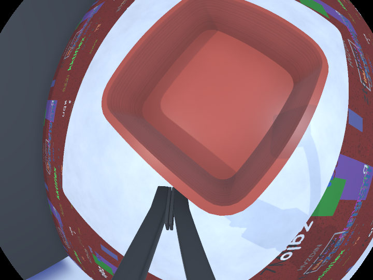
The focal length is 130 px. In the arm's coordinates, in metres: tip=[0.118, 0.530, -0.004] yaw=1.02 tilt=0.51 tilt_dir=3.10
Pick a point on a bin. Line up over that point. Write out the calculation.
Bin: at (217, 99)
Where the gripper would land: (183, 179)
Offset right in the picture ≈ 0.034 m
Offset up in the picture ≈ 0.082 m
Picture right, in the arm's axes = (cos(yaw), sin(yaw)) = (cos(1.02), sin(1.02)) = (0.523, 0.852)
Picture up, in the arm's axes = (-sin(yaw), cos(yaw)) = (-0.852, 0.523)
Move = offset right × picture right + offset up × picture up = 0.034 × (0.523, 0.852) + 0.082 × (-0.852, 0.523) = (-0.052, 0.072) m
New position = tip + move = (0.118, 0.530) + (-0.052, 0.072) = (0.066, 0.602) m
Length of the move = √((-0.052)² + 0.072²) = 0.089 m
Lined up to begin with (within 0.02 m)? 0.089 ≥ 0.02, so no
